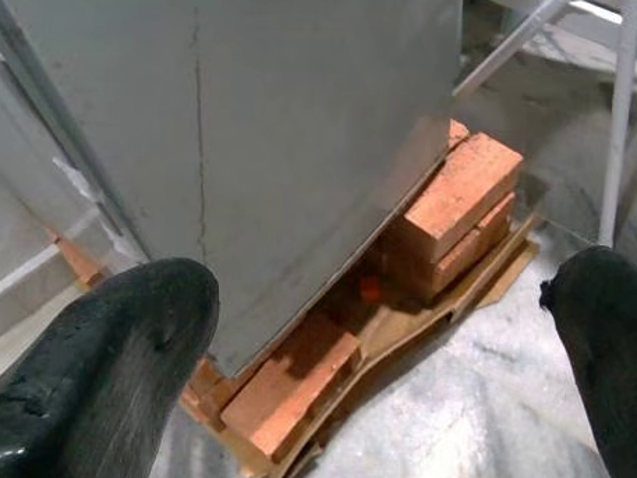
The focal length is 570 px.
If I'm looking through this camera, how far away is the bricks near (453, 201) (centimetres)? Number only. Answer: 75.5
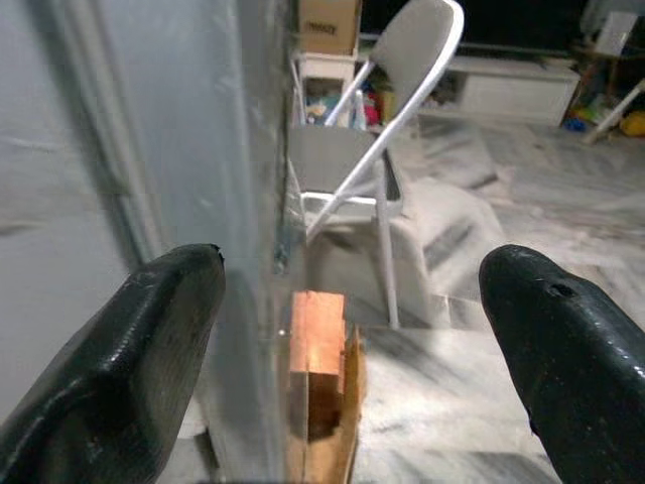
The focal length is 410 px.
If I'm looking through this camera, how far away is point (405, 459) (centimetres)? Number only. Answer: 80.3
